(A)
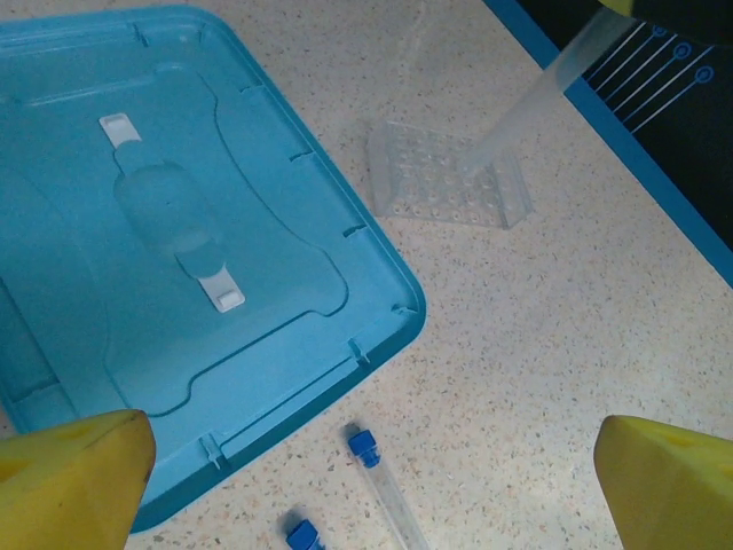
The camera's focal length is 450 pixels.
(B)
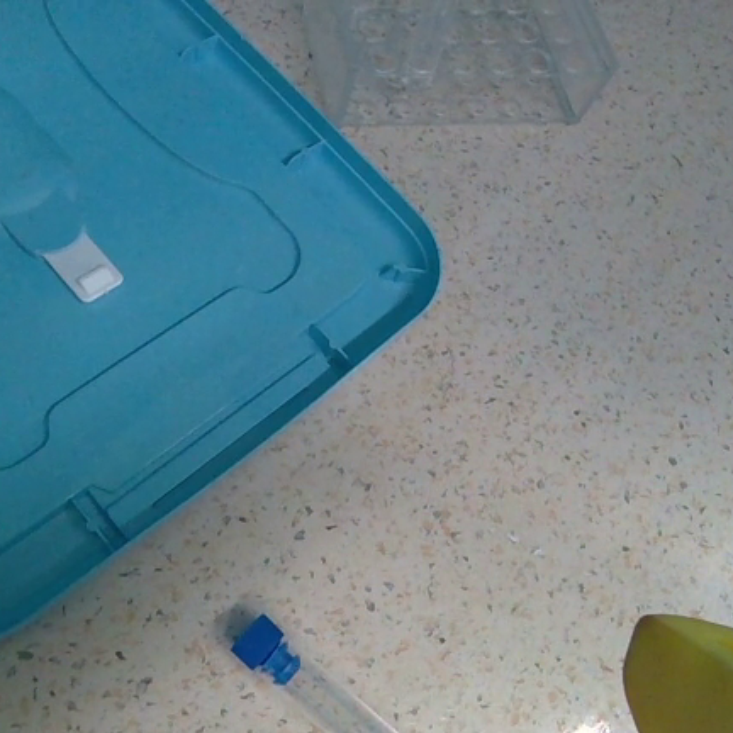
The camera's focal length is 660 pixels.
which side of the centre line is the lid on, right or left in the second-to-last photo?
Left

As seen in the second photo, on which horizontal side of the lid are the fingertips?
Right

